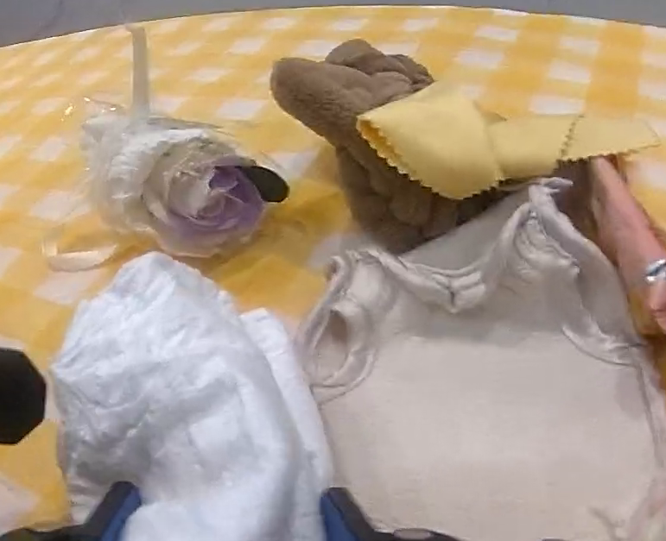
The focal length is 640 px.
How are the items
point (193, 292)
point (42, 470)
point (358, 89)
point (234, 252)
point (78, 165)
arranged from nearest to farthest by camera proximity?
point (193, 292)
point (42, 470)
point (358, 89)
point (234, 252)
point (78, 165)

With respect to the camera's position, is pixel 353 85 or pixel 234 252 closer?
pixel 353 85

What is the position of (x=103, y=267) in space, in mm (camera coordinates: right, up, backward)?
(-108, 3, -293)

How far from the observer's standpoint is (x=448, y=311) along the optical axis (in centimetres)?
22.1

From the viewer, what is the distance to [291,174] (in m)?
0.330

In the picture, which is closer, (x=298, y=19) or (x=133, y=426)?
(x=133, y=426)

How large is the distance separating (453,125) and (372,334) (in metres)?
0.077

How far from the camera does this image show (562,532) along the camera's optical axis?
164 millimetres

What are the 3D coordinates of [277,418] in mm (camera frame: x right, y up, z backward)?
(-11, -29, -125)

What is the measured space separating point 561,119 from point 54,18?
232.0 centimetres

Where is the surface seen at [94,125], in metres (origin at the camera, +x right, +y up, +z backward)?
(-0.098, 0.063, -0.254)

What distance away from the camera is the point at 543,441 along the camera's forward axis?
7.40 inches

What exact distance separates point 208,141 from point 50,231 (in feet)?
0.403

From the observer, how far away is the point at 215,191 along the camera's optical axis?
0.262 m

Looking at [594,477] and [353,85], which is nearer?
[594,477]

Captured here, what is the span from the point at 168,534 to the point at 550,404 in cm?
13.6

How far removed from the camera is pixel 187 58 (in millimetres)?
496

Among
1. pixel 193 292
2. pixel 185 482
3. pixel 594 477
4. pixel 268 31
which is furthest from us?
pixel 268 31

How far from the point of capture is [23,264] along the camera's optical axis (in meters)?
0.309

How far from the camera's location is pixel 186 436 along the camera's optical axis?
4.80 inches

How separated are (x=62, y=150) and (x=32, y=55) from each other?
29.9cm

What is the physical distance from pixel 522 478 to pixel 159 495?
0.112m

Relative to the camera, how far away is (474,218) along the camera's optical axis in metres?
0.234
